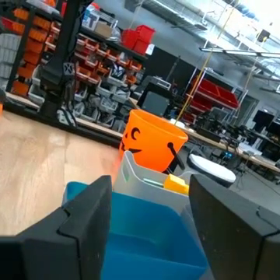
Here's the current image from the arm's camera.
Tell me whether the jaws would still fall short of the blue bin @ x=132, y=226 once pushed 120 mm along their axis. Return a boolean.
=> true
